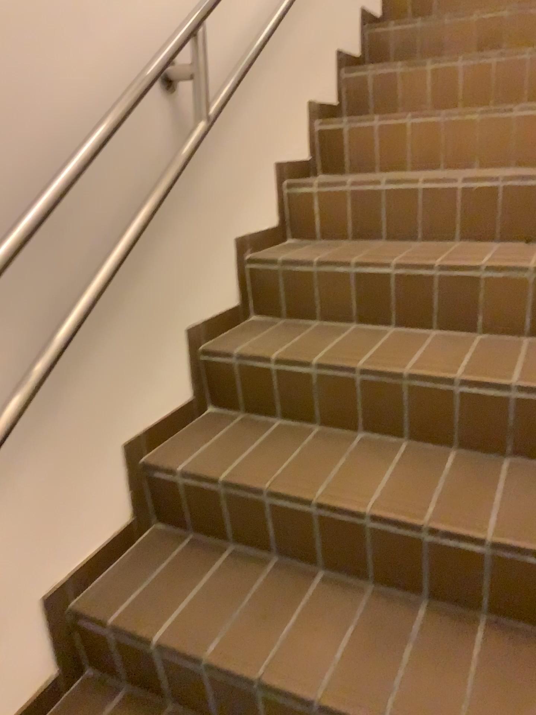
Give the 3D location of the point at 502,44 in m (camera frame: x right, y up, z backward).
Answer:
(0.84, 1.09, -2.14)

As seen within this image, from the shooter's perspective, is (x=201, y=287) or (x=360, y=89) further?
(x=360, y=89)

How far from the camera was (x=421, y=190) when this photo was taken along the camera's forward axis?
1.72 m

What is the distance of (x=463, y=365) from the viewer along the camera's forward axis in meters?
1.28

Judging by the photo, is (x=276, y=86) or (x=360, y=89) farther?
(x=360, y=89)

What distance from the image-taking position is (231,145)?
5.28 ft

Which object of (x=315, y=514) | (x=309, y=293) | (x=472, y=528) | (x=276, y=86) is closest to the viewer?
(x=472, y=528)

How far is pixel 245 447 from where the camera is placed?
1.39 metres

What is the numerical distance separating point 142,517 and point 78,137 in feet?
2.73

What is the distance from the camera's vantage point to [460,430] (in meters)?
1.29

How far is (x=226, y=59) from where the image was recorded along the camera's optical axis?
60.5 inches

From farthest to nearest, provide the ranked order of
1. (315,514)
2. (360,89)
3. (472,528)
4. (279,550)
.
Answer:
(360,89)
(279,550)
(315,514)
(472,528)

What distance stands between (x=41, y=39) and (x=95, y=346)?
549 mm

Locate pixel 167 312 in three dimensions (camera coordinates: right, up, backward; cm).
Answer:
(-23, 9, -141)

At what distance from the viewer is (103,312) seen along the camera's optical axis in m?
1.21

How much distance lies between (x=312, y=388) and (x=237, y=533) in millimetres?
375

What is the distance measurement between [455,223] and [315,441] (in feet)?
2.47

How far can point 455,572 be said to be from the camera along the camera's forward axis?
1.09 meters

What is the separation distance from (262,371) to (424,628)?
2.19 ft

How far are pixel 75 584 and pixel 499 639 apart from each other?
31.7 inches

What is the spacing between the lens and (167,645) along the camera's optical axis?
108cm

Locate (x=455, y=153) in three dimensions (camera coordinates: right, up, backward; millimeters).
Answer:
(591, 616, -1882)

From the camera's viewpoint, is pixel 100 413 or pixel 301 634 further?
pixel 100 413
